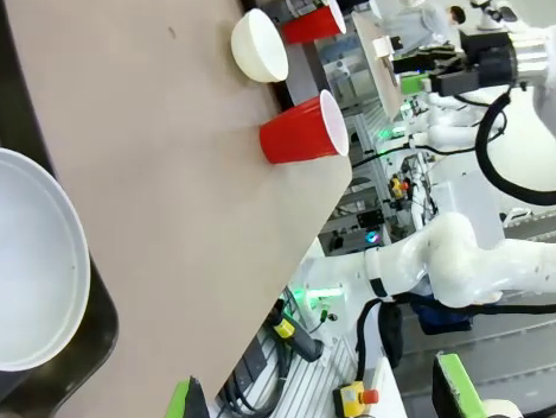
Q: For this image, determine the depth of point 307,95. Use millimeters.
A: 812 mm.
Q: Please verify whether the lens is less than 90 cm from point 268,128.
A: Yes.
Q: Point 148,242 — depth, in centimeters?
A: 37.0 cm.
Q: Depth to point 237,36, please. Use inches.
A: 22.6 in.
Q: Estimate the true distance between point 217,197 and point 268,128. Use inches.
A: 6.7 in.
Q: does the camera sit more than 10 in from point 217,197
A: Yes.
